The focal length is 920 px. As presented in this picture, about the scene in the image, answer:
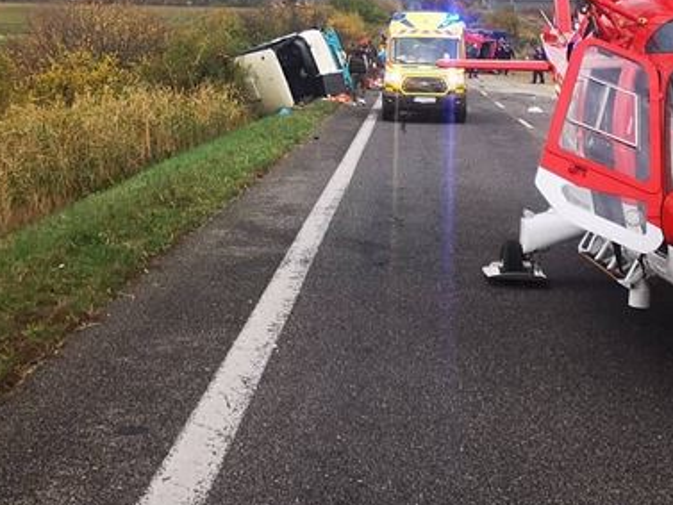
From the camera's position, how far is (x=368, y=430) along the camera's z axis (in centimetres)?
463

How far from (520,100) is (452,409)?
90.3 ft

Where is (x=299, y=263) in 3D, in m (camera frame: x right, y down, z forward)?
(-0.33, 0.09, 8.07)

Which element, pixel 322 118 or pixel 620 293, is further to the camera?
pixel 322 118

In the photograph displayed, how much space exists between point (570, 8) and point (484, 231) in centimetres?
375

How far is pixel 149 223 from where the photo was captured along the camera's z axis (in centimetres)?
936

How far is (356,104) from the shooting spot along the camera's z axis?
91.6 ft

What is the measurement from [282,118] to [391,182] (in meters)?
9.46

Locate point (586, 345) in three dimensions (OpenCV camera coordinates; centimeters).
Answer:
(164, 60, 612)

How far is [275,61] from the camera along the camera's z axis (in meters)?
26.3

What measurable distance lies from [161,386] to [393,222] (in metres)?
5.21

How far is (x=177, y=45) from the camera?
27.1m

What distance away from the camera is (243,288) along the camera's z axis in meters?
7.21

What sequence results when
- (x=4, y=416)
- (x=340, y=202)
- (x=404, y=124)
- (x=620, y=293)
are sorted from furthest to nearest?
1. (x=404, y=124)
2. (x=340, y=202)
3. (x=620, y=293)
4. (x=4, y=416)

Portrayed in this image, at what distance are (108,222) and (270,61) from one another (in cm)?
1775

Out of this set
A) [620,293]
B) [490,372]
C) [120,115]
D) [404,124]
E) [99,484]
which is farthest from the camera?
[404,124]

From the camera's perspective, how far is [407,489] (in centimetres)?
402

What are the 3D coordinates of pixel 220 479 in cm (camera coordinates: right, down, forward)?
(-50, 98, 405)

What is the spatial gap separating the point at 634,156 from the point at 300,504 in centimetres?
298

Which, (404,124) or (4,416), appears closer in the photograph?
(4,416)

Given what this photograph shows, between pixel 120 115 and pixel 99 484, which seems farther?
pixel 120 115

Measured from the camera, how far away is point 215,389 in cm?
511

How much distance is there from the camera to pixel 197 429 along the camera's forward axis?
4580 mm
